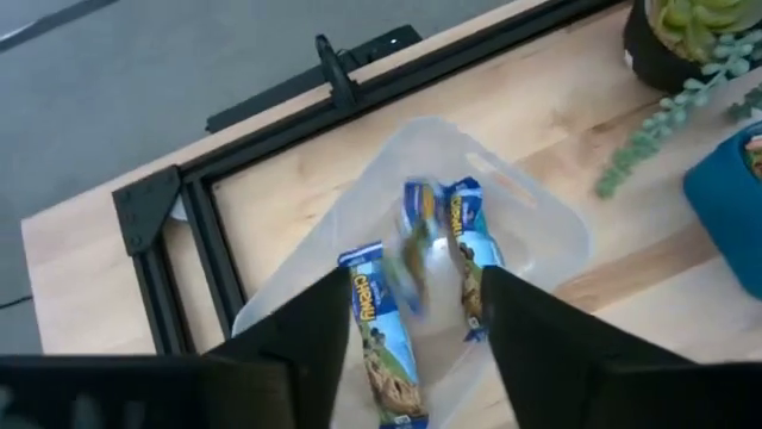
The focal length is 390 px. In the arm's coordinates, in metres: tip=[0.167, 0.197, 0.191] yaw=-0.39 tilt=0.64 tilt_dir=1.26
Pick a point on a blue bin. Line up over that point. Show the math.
Blue bin: pixel (720, 185)
Going straight down, the gripper lands at: (413, 315)
Gap right in the picture ≈ 0.211 m
Gap up in the picture ≈ 0.084 m
Picture right, in the arm's axes = (cos(yaw), sin(yaw)) = (cos(-0.39), sin(-0.39)) = (0.925, -0.380)
Picture up, in the arm's axes = (-sin(yaw), cos(yaw)) = (0.380, 0.925)
Move = gap right × picture right + gap up × picture up = 0.211 × (0.925, -0.380) + 0.084 × (0.380, 0.925) = (0.227, -0.002) m
Target = tip + move = (0.167, 0.197) + (0.227, -0.002) = (0.394, 0.195) m
Length of the move = √(0.227² + (-0.002)²) = 0.227 m
Lined up already (within 0.02 m)? 0.227 ≥ 0.02, so no
